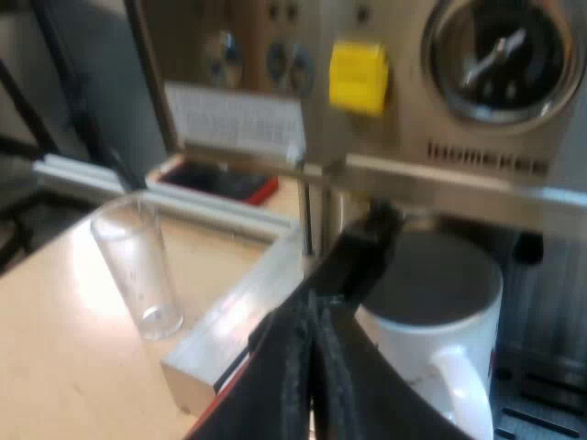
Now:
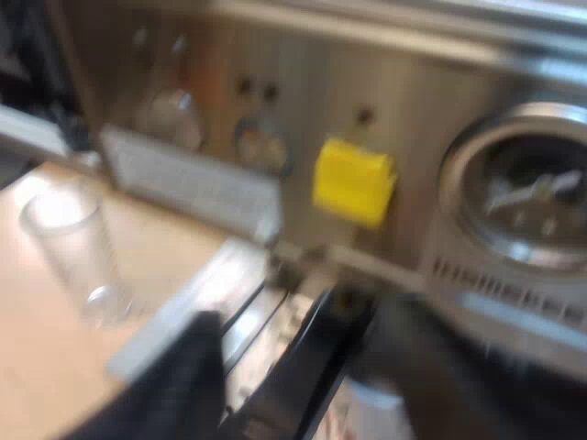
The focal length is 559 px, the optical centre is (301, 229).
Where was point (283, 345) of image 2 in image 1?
hidden
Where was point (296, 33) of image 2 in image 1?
out of view
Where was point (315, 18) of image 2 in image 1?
out of view
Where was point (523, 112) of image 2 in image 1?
out of view
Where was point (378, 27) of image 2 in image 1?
out of view
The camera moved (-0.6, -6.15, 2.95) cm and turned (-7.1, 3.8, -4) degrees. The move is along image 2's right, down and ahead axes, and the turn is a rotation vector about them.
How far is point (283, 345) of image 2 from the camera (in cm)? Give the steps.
Same point in image 1: hidden, so can't triangulate
Estimated depth ≈ 37.6 cm
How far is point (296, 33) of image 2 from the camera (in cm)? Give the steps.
Same point in image 1: out of view, so can't triangulate
Estimated depth ≈ 13.3 cm
